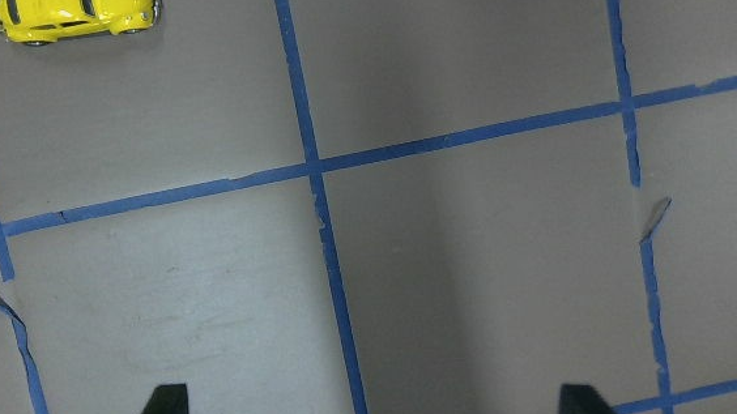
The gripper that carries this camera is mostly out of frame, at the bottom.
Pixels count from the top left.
how far left-right is the car near column 75, row 1 relative to the hand
(in centimetres) Count left as positive. +18.0
How far ahead of the fingertips, in the direction they point, is the car near column 75, row 1 in centimetres? 26.6
Vertical misalignment, gripper frame, to the car near column 75, row 1: how much and which way in centimetres? Positive means down. -15.3
